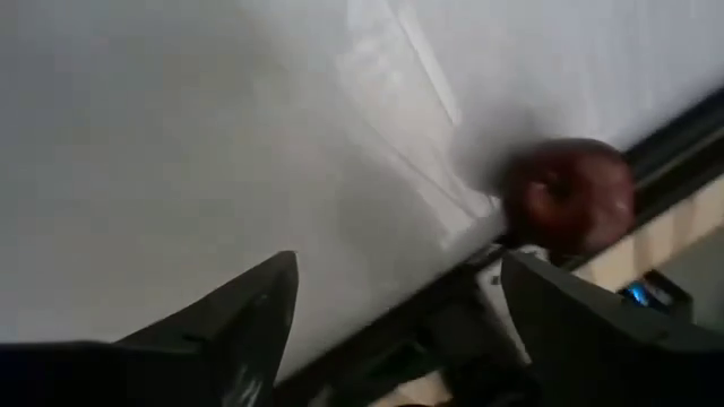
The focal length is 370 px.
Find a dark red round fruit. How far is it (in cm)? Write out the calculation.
Position in the image: (569, 180)
Opposite edges: (569, 139), (569, 253)
Apparent size = 253 - 139 = 114 px
True size ≈ 6.8 cm
Depth = focal length × true size / apparent size = 370 × 6.8 / 114 = 22.1 cm
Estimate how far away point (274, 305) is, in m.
0.087
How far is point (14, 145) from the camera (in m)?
0.149
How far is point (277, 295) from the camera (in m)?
0.089
